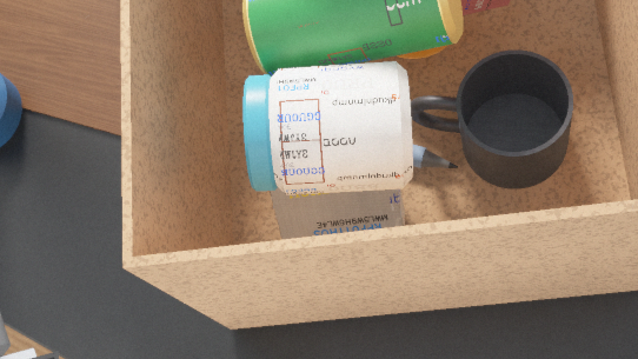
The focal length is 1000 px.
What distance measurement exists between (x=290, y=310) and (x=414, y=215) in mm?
122

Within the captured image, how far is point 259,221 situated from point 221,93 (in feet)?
0.35

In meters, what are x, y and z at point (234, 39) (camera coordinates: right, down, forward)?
(-0.068, -0.114, 0.809)

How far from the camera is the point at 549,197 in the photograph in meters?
0.72

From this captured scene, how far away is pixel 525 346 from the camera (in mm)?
704

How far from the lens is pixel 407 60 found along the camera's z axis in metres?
0.78

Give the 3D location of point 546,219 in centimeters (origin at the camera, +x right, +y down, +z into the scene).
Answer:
(11.2, 2.0, 50.2)

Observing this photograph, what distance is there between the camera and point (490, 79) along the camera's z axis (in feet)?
2.34

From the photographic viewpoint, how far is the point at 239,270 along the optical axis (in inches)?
22.03

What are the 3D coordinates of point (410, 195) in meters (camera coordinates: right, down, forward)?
(0.067, 0.012, 0.744)

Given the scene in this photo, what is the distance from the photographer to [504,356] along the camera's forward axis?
705mm

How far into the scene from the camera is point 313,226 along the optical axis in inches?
28.31

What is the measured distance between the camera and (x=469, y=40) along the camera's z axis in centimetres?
77.1

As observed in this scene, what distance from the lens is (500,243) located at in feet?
1.77
